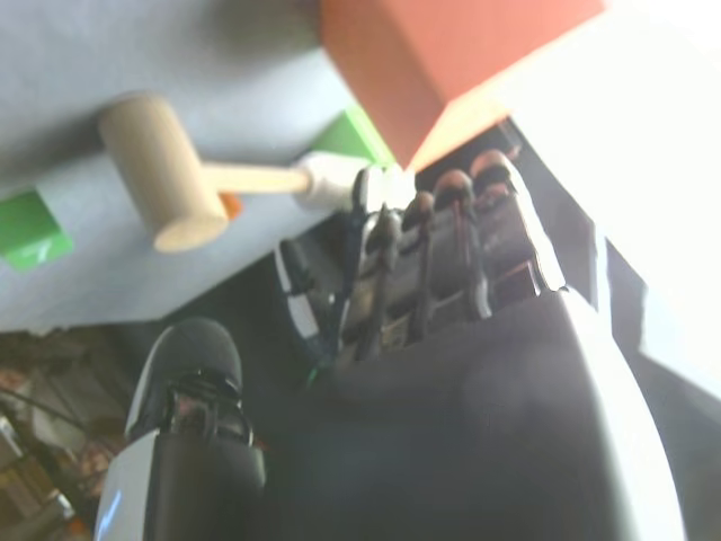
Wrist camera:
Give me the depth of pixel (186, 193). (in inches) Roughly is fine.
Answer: 7 inches
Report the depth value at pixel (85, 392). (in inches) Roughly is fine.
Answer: 41 inches
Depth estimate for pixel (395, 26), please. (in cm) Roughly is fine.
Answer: 16 centimeters
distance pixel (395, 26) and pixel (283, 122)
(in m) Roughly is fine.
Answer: 0.18 meters
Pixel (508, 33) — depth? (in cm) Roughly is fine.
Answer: 16 centimeters
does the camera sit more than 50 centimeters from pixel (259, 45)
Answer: nope
